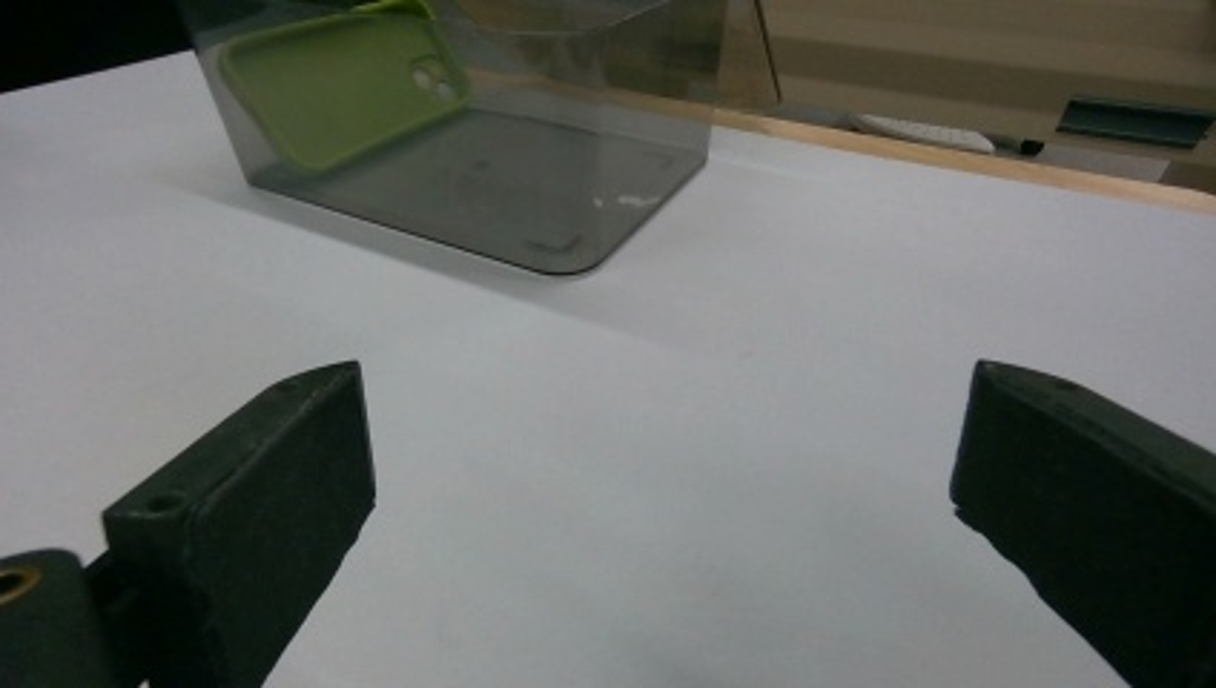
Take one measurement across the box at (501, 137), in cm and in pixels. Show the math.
Real span ~ 25.3 cm
Endpoints: (230, 137), (709, 137)
Span in pixels = 709 - 230 = 479 px
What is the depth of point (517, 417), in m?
0.206
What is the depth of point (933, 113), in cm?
125.8
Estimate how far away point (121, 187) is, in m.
0.340
